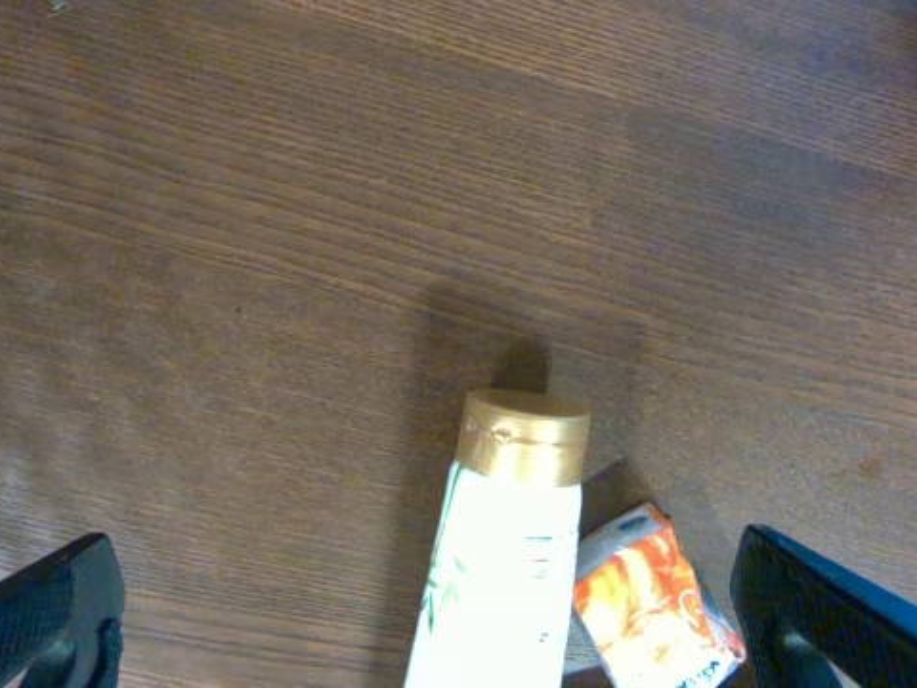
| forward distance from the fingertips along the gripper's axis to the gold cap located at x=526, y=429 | 11 centimetres |
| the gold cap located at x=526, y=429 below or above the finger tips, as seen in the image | above |
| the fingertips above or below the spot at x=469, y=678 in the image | above |
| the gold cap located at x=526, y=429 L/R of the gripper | right |
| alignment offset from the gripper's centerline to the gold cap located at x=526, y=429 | right by 3 centimetres, down by 5 centimetres |
